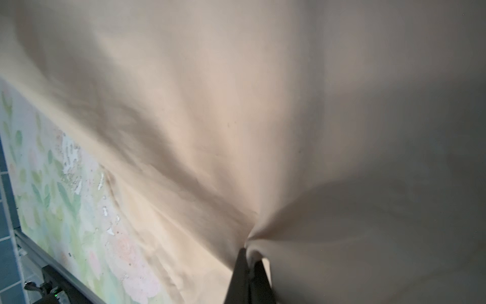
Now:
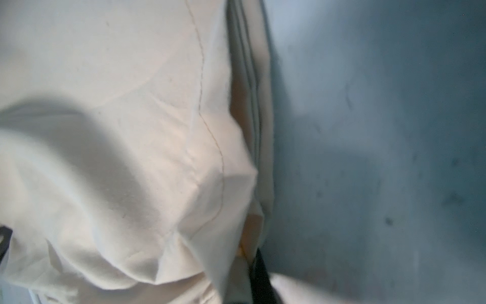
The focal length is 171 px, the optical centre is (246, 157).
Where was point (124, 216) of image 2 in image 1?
out of view
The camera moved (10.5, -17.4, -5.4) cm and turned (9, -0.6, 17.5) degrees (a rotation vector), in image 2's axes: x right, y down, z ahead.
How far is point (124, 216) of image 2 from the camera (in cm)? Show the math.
Same point in image 1: out of view, so can't triangulate
Estimated depth ≈ 11.7 cm
